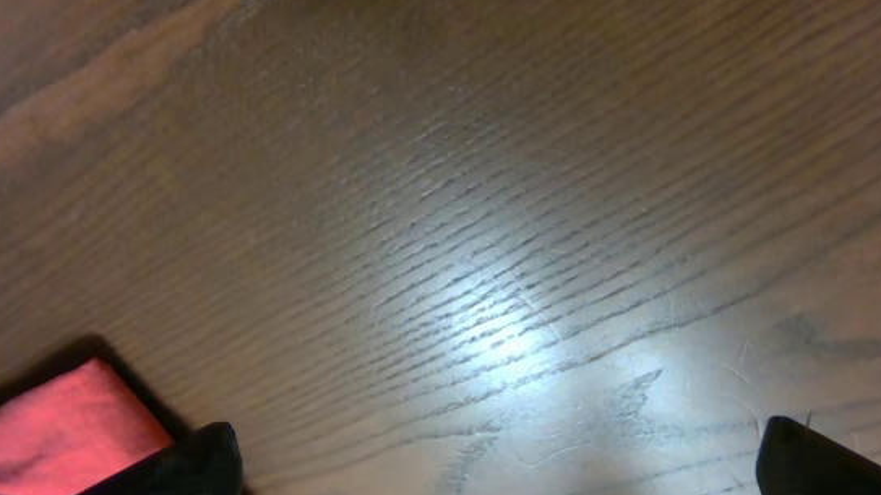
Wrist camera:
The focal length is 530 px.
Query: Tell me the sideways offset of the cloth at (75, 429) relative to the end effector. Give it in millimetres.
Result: 181 mm left
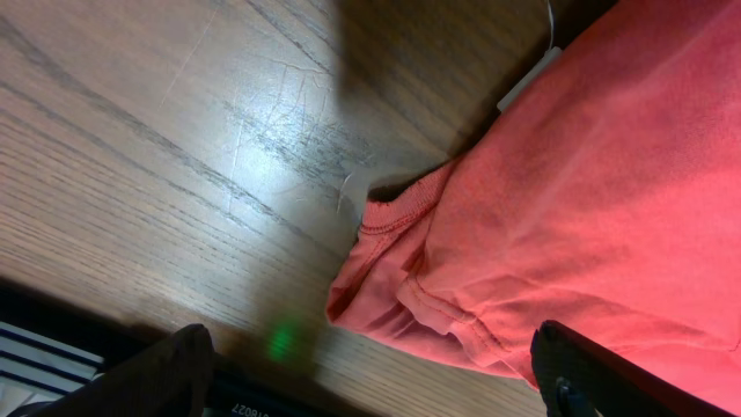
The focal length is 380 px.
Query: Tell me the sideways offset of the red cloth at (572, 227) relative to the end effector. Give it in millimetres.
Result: 89 mm right
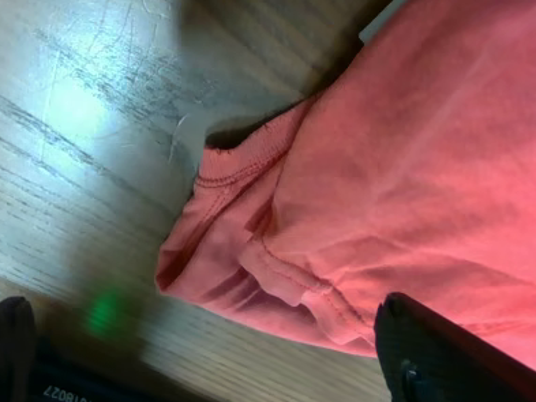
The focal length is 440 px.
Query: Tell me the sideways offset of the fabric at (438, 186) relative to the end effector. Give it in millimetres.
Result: 88 mm right
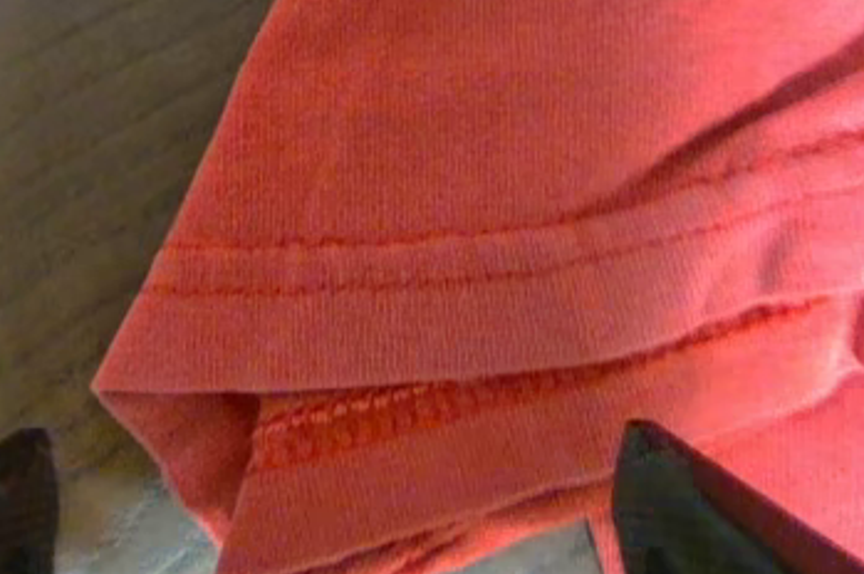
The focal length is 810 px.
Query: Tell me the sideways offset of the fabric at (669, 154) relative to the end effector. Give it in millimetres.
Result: 44 mm right
